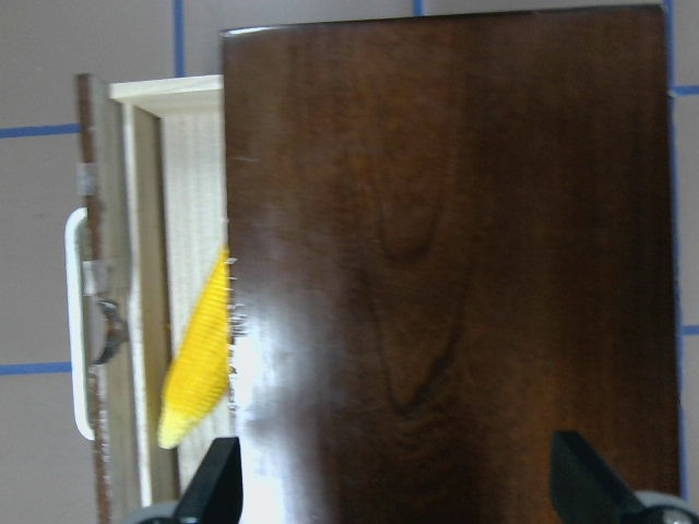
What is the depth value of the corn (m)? 0.359 metres.
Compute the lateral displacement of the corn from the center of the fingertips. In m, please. Left by 0.126 metres.
